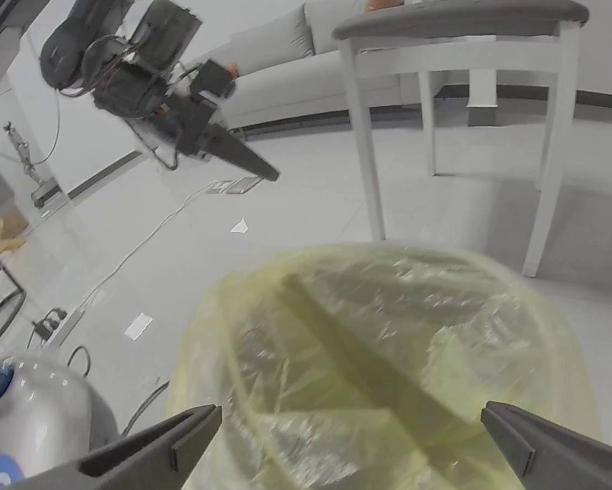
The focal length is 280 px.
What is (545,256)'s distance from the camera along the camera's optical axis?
0.448 m

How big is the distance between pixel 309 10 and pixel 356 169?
143.8 centimetres

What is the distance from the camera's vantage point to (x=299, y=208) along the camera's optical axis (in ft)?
2.929

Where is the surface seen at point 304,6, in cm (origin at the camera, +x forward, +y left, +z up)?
(163.3, 6.1, 162.5)

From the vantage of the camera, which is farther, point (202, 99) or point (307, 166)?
point (307, 166)

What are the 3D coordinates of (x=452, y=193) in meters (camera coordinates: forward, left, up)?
(0.724, -0.405, 0.150)

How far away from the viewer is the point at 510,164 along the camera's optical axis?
0.777 metres

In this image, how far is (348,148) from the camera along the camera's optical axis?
125.6cm

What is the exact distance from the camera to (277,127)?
1913 mm

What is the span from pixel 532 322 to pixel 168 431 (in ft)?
0.618

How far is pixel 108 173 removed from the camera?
315.5 centimetres

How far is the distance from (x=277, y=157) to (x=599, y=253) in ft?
4.385

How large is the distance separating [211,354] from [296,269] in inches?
3.59

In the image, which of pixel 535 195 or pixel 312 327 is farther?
pixel 535 195

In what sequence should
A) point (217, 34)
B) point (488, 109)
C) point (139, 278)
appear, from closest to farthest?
point (139, 278) < point (488, 109) < point (217, 34)

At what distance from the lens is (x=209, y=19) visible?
89.75 inches

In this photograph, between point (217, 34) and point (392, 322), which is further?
point (217, 34)

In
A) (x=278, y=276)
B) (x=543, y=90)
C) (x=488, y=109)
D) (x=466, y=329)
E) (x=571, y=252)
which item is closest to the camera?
(x=466, y=329)

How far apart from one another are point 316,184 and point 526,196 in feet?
2.228

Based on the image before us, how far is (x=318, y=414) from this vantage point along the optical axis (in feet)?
0.451

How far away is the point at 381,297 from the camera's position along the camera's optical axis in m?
0.196

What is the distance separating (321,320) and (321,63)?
4.912ft

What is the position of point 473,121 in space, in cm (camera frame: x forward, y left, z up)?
(112.8, -75.8, 59.1)
